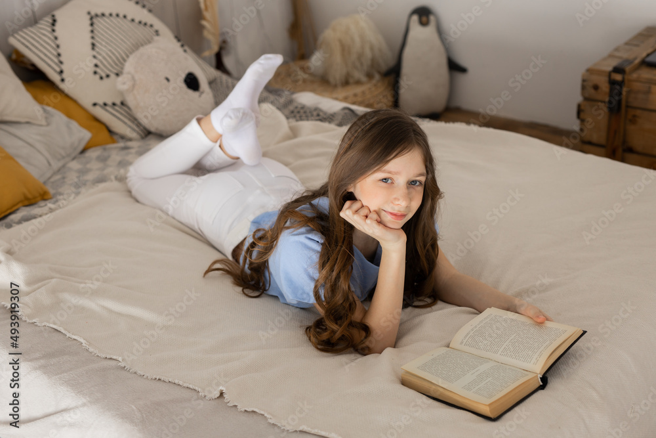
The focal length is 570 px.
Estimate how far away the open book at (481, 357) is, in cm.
95.9
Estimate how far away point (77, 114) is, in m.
2.025
